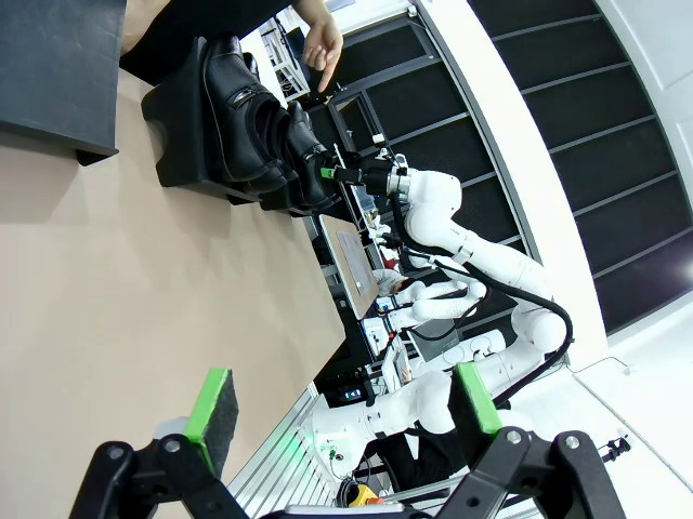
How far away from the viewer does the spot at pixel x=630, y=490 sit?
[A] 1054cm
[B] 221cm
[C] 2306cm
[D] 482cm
[B]
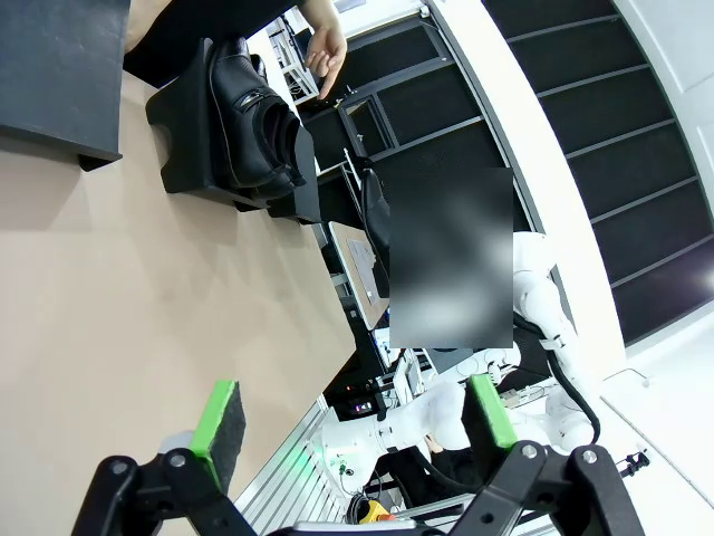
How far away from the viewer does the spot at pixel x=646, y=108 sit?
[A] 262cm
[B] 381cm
[B]
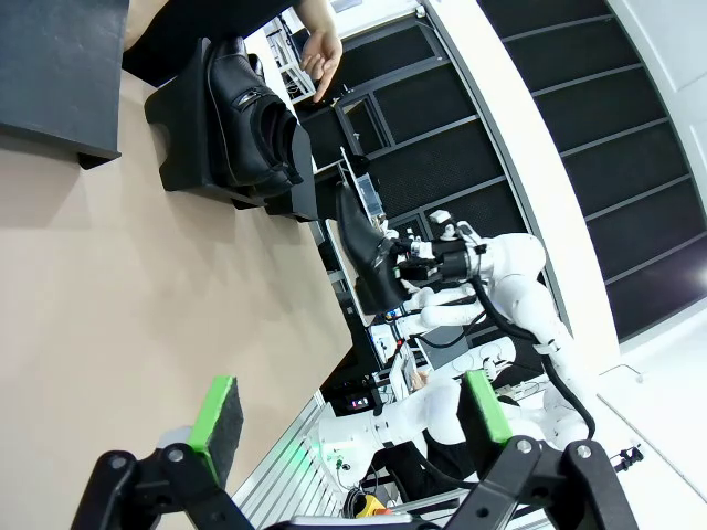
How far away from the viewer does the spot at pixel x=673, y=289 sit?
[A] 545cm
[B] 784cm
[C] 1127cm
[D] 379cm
[D]
